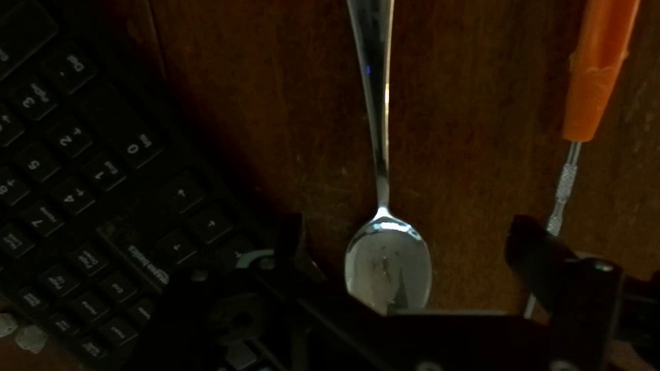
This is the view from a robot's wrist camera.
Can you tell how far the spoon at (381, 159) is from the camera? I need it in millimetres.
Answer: 177 mm
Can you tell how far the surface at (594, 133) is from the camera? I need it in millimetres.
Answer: 173 mm
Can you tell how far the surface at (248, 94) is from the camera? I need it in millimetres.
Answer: 169 mm
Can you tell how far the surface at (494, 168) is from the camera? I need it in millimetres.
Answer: 181 mm
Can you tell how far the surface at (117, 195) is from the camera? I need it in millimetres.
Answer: 168 mm
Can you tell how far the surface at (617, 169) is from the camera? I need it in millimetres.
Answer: 180 mm
